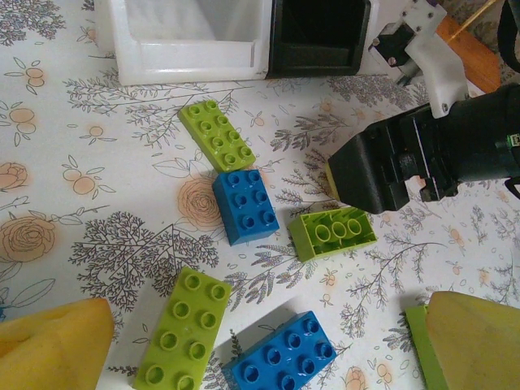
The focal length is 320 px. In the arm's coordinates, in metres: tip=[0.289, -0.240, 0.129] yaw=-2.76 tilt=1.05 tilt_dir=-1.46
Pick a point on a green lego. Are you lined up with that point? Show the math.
Green lego: at (175, 359)
Going straight down, the gripper lands at: (195, 343)
Offset right in the image ≈ -0.010 m
Offset up in the image ≈ -0.008 m
Image right, in the arm's axes = (cos(yaw), sin(yaw)) = (cos(-2.76), sin(-2.76)) = (-0.928, -0.372)
Image up, in the arm's axes = (-sin(yaw), cos(yaw)) = (0.372, -0.928)
Move = offset right × image right + offset up × image up = -0.010 × (-0.928, -0.372) + (-0.008) × (0.372, -0.928) = (0.006, 0.011) m
New position = tip + move = (0.289, -0.240) + (0.006, 0.011) = (0.295, -0.229) m
Distance to move = √(0.006² + 0.011²) = 0.013 m
Lined up (within 0.02 m)? 0.013 < 0.02, so yes
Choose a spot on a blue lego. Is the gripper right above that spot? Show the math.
Blue lego: at (284, 361)
Going straight down, the gripper lands at: (195, 343)
Offset right in the image ≈ 0.053 m
Offset up in the image ≈ -0.007 m
Image right, in the arm's axes = (cos(yaw), sin(yaw)) = (cos(-2.76), sin(-2.76)) = (-0.928, -0.372)
Image up, in the arm's axes = (-sin(yaw), cos(yaw)) = (0.372, -0.928)
Move = offset right × image right + offset up × image up = 0.053 × (-0.928, -0.372) + (-0.007) × (0.372, -0.928) = (-0.052, -0.013) m
New position = tip + move = (0.289, -0.240) + (-0.052, -0.013) = (0.237, -0.253) m
Distance to move = √((-0.052)² + (-0.013)²) = 0.054 m
Lined up (within 0.02 m)? 0.054 ≥ 0.02, so no
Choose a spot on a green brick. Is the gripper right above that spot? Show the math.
Green brick: at (322, 235)
Going straight down, the gripper lands at: (195, 343)
Offset right in the image ≈ 0.088 m
Offset up in the image ≈ 0.078 m
Image right, in the arm's axes = (cos(yaw), sin(yaw)) = (cos(-2.76), sin(-2.76)) = (-0.928, -0.372)
Image up, in the arm's axes = (-sin(yaw), cos(yaw)) = (0.372, -0.928)
Move = offset right × image right + offset up × image up = 0.088 × (-0.928, -0.372) + 0.078 × (0.372, -0.928) = (-0.053, -0.105) m
New position = tip + move = (0.289, -0.240) + (-0.053, -0.105) = (0.236, -0.345) m
Distance to move = √((-0.053)² + (-0.105)²) = 0.118 m
Lined up (within 0.02 m)? 0.118 ≥ 0.02, so no
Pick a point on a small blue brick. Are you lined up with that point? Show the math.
Small blue brick: at (240, 194)
Going straight down, the gripper lands at: (195, 343)
Offset right in the image ≈ 0.020 m
Offset up in the image ≈ 0.092 m
Image right, in the arm's axes = (cos(yaw), sin(yaw)) = (cos(-2.76), sin(-2.76)) = (-0.928, -0.372)
Image up, in the arm's axes = (-sin(yaw), cos(yaw)) = (0.372, -0.928)
Move = offset right × image right + offset up × image up = 0.020 × (-0.928, -0.372) + 0.092 × (0.372, -0.928) = (0.016, -0.093) m
New position = tip + move = (0.289, -0.240) + (0.016, -0.093) = (0.305, -0.333) m
Distance to move = √(0.016² + (-0.093)²) = 0.094 m
Lined up (within 0.02 m)? 0.094 ≥ 0.02, so no
